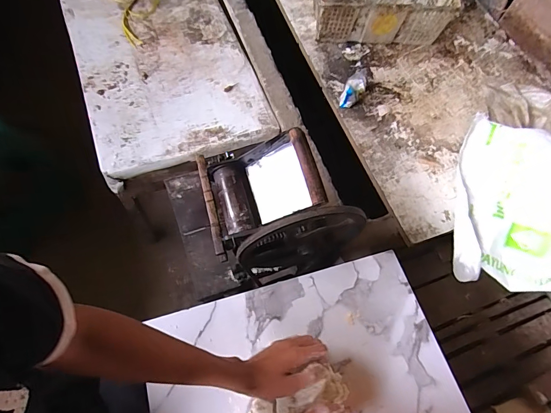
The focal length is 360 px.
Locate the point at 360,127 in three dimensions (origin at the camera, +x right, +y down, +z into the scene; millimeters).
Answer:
(262, -244, 1108)

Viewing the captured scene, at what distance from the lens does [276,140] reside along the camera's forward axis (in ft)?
2.414

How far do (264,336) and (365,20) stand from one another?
41.35 inches

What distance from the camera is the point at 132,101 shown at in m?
1.116

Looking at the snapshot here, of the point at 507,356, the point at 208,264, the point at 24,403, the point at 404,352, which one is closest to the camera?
the point at 24,403

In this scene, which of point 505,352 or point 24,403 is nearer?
point 24,403

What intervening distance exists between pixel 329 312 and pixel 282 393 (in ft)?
0.634

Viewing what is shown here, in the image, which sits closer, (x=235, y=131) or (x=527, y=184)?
(x=527, y=184)

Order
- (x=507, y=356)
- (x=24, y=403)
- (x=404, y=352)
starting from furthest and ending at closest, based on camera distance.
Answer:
(x=507, y=356), (x=404, y=352), (x=24, y=403)

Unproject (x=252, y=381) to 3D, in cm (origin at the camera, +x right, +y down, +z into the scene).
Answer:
(-3.2, 24.3, 49.9)

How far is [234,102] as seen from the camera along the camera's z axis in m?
1.154

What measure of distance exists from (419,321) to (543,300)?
0.709 meters

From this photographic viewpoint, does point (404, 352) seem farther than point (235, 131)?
No

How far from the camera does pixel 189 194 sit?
3.194 ft

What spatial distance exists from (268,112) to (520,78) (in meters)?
0.882

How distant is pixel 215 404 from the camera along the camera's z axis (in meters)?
0.574

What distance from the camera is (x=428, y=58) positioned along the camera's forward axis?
126.5 cm

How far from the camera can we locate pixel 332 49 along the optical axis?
4.115 ft

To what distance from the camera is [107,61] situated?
46.41 inches

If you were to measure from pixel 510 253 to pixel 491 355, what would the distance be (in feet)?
1.052

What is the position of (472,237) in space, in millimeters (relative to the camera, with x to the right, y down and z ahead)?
(504, 80, 920)

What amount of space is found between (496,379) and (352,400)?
2.070 feet

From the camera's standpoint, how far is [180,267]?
4.778ft
